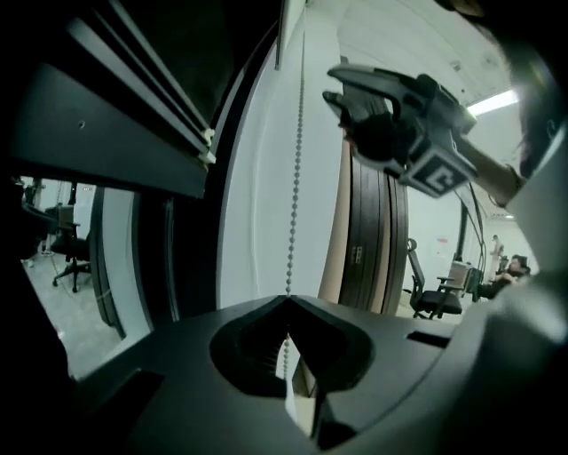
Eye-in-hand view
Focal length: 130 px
Question: How far off is the spot at (386, 307) from whoever took this picture?
a. 120 centimeters
b. 59 centimeters
Answer: b.

Question: Estimate the extra distance from the camera to the spot at (350, 287) compared with the spot at (350, 114).
a. 17 centimeters
b. 29 centimeters
c. 51 centimeters
Answer: b.

Question: Looking at this photo, what's the depth of the spot at (280, 169)?
a. 8 centimeters
b. 18 centimeters
c. 12 centimeters
d. 28 centimeters
Answer: d.

Question: Can you tell how far the spot at (404, 226) is from the camera?
a. 54 centimeters
b. 25 centimeters
Answer: a.

Question: Could you check if the spot at (365, 200) is closer to the camera than 22 centimeters?
a. Yes
b. No
Answer: b.

Question: If you measured straight from the spot at (277, 107) to the spot at (350, 114) with a ruler, what would you get?
a. 6 centimeters
b. 11 centimeters
c. 23 centimeters
Answer: c.

